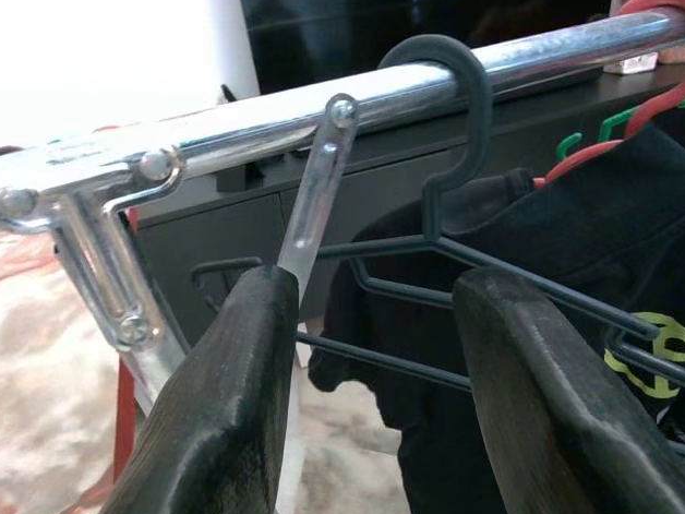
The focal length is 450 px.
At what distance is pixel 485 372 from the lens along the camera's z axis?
0.083 meters

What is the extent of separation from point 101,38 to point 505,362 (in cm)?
111.5

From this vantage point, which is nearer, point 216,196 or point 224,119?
point 224,119

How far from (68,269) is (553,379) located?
13.5 centimetres

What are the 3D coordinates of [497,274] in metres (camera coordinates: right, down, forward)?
(0.031, 0.004, 0.089)

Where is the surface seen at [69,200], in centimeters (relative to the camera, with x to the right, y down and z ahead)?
(-7.6, -1.6, 12.4)

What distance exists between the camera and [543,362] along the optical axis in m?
0.063

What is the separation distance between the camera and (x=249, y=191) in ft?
2.650

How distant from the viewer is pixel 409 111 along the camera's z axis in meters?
0.161

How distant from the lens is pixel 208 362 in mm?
64

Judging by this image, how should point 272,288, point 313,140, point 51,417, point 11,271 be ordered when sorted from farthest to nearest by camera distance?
point 11,271
point 51,417
point 313,140
point 272,288

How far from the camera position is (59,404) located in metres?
0.188

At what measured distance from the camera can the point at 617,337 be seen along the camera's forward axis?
18.4 cm

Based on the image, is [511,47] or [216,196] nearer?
[511,47]

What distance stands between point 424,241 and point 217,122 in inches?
4.00

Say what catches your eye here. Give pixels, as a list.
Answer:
- black hanger (432,214)

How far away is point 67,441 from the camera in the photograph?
0.172 metres

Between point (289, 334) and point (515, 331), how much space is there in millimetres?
39
